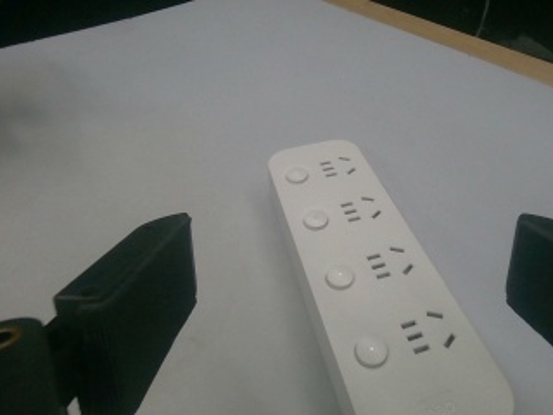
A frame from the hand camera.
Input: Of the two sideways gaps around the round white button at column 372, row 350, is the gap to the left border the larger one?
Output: Yes.
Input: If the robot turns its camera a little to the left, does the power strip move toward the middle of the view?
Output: No.
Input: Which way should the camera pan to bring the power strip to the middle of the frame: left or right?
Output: Right.
